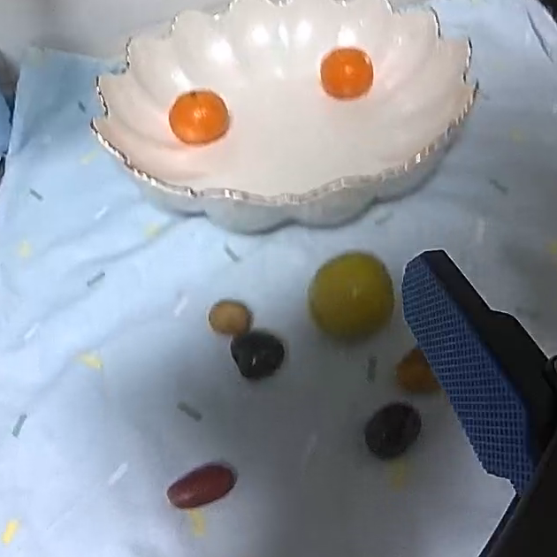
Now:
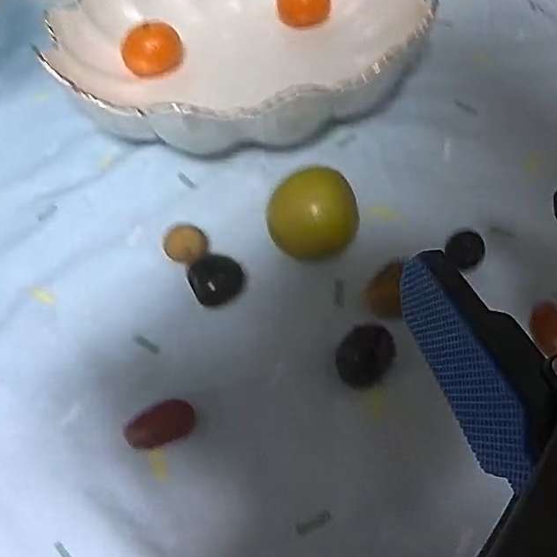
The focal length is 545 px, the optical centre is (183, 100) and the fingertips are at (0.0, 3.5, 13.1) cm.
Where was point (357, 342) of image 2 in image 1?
[386, 418]
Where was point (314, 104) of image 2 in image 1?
[360, 194]
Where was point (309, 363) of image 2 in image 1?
[340, 436]
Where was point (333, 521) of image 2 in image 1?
out of view
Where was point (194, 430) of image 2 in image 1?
[231, 493]
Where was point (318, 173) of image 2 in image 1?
[359, 257]
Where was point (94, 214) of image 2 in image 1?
[141, 283]
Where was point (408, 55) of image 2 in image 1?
[447, 139]
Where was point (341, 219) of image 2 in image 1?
[378, 302]
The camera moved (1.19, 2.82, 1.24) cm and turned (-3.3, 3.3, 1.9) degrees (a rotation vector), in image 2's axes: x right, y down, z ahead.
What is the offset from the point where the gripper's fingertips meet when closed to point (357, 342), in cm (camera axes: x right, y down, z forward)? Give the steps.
Match in image 1: (386, 418)
Lens distortion: too large to triangulate
Depth ~ 20.5 cm
Right of the camera ~ 7.3 cm
Down from the camera ~ 10.2 cm
From the fingertips = (right, down, depth) - fingertips = (7.3, 10.2, 20.5) - (0.0, 3.5, 13.1) = (7.3, 6.7, 7.4) cm
Would the fingertips close on that exact spot? no
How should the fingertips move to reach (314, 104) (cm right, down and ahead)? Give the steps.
Match in image 1: (360, 194)
Lens distortion: small
Corrected for the turn = (360, 194) rotated by (3.3, -3.3, -1.9) degrees = (327, 155)
Shift in y = 155 - 104 = 51 px
Pixels from centre = 155 - 100 = 55 px
Depth = (focal length * move down - pixels from centre * move ahead) / shift = (545 * 2.82 - 55 * 1.24) / 51 = (1536.9 - 68.2) / 51 = 1468.7 / 51 = 28.8 cm
Right of the camera ~ 7.1 cm
Down from the camera ~ 0.2 cm
From the fingertips = (right, down, depth) - fingertips = (7.1, 0.2, 28.8) - (0.0, 3.5, 13.1) = (7.1, -3.3, 15.7) cm
Would the fingertips close on that exact spot? no
